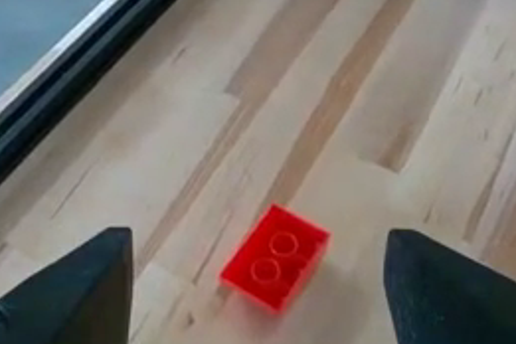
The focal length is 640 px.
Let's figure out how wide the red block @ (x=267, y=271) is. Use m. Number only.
0.033

